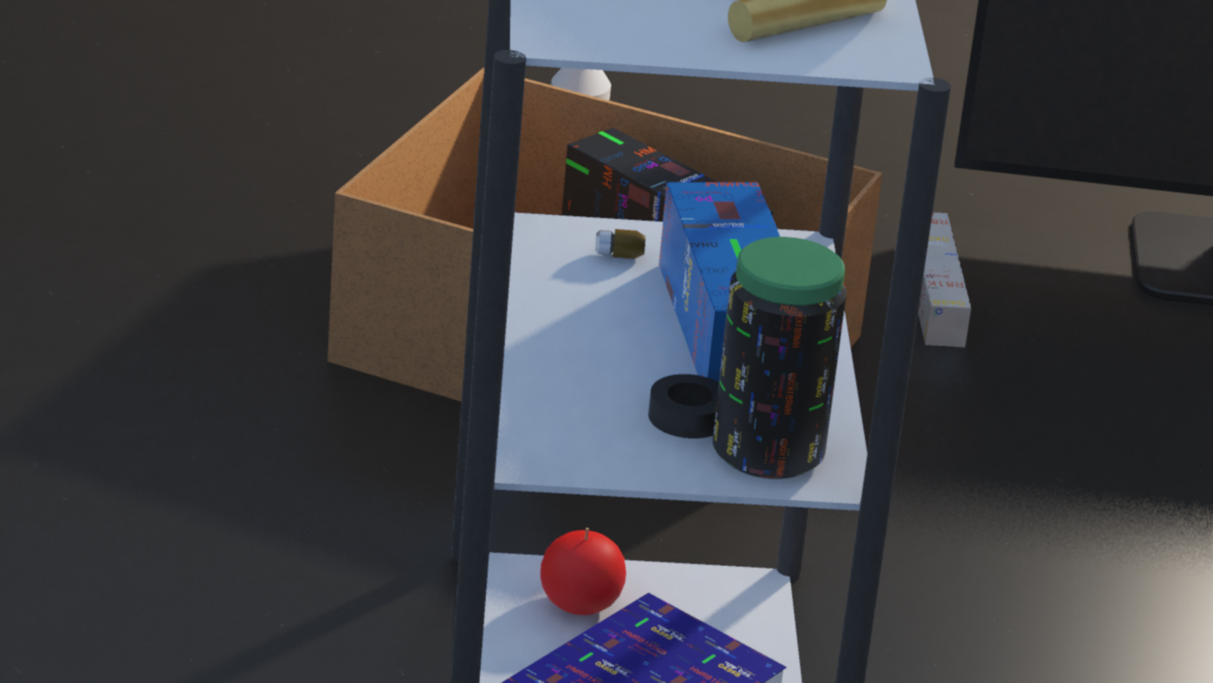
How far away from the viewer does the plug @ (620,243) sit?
253 centimetres
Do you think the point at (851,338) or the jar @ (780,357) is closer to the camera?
The jar @ (780,357)
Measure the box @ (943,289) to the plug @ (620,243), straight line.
67 centimetres
